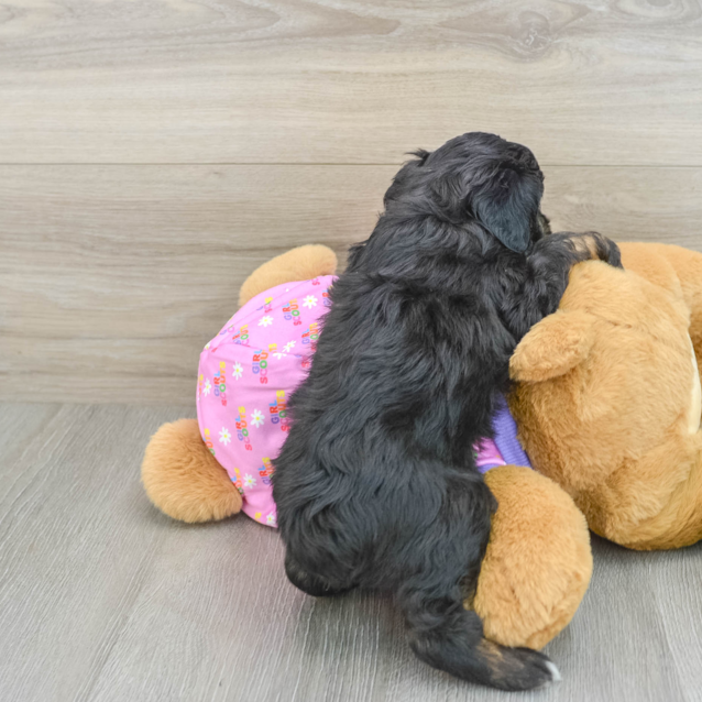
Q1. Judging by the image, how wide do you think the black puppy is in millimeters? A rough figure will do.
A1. 105 mm

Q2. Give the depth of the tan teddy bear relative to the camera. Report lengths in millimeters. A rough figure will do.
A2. 647 mm

